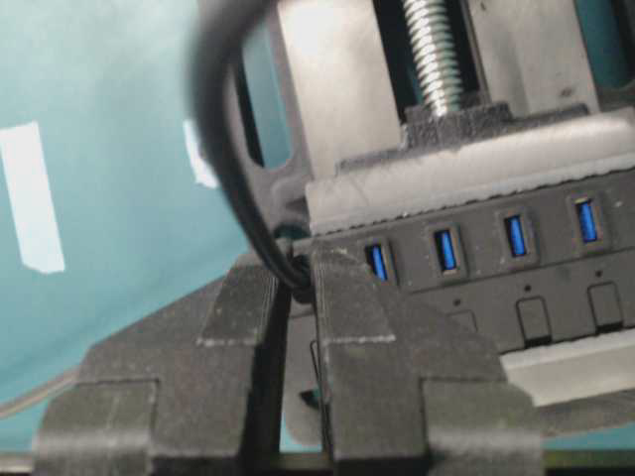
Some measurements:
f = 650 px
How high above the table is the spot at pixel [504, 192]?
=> It's 2.2 inches up.
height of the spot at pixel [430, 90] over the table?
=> Its height is 1.8 inches.
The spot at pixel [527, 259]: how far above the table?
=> It's 2.3 inches up.
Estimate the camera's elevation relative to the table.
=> It's 10.0 inches up.
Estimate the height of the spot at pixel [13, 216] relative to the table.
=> Its height is 0.0 inches.
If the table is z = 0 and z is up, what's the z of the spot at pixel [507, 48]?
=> Its height is 1.2 inches.
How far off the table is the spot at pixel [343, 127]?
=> It's 1.2 inches up.
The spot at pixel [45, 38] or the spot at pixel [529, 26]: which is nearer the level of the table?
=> It's the spot at pixel [45, 38].
